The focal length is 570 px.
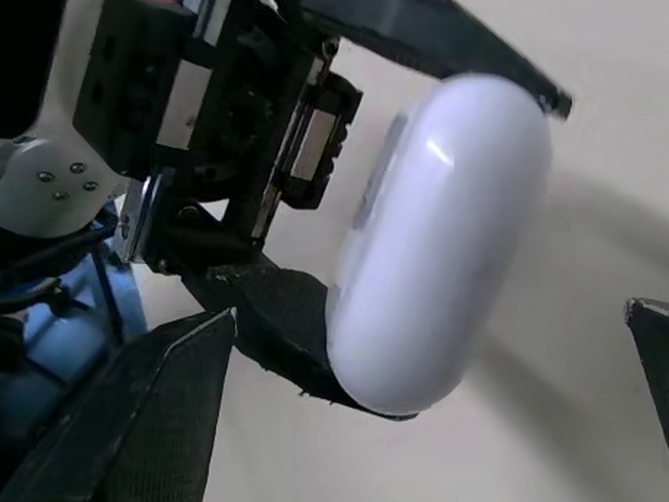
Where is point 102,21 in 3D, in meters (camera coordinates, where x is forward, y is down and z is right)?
(0.132, -0.051, -0.052)

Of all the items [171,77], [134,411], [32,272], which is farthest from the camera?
[32,272]

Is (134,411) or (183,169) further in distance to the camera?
(183,169)

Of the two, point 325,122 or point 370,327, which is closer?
point 370,327

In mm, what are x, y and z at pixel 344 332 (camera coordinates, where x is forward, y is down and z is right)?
(82, 12, 2)

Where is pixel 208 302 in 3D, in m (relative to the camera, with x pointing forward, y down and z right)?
(0.133, 0.012, -0.029)

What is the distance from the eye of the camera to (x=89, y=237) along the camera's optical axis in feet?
0.94

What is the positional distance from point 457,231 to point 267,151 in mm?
90

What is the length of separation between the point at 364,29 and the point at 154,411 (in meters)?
0.07

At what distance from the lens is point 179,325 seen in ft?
0.29

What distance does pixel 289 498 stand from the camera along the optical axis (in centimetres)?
21.9

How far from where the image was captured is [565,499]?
151 mm

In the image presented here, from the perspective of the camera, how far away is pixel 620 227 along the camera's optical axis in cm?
18.8

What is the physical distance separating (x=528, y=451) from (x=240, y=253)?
0.10 metres

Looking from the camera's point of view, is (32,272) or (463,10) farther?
(32,272)

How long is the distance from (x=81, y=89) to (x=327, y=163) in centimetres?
6.3

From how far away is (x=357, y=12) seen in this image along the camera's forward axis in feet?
0.34

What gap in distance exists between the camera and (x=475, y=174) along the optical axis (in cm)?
7.0

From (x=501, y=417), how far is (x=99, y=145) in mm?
140

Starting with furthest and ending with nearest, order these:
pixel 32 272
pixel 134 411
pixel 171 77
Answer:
pixel 32 272
pixel 171 77
pixel 134 411

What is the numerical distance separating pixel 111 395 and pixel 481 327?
0.05 metres

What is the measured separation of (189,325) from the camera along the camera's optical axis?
8.8cm

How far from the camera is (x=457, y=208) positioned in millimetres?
71
